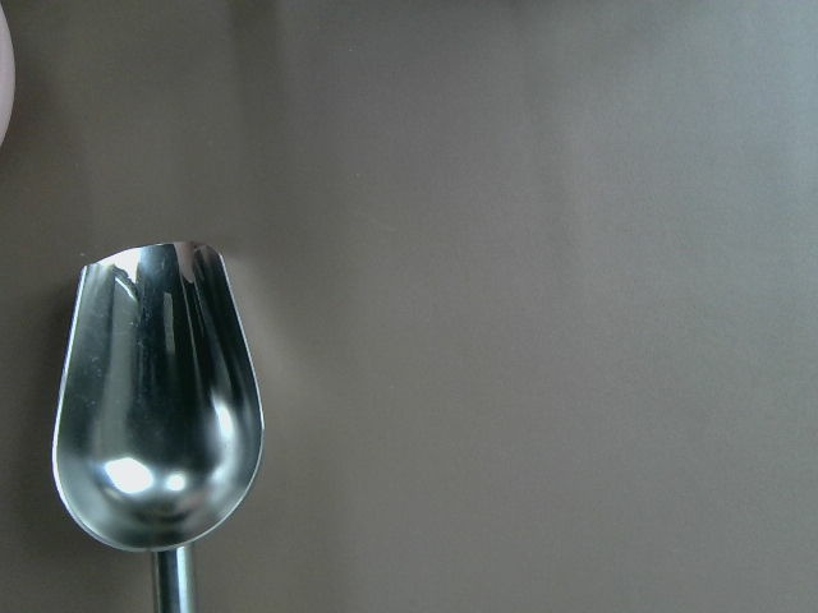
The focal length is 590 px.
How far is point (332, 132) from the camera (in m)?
0.315
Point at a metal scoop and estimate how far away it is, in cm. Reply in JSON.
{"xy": [160, 428], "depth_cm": 28.8}
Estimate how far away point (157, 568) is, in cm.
29.0
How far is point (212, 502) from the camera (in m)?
0.287
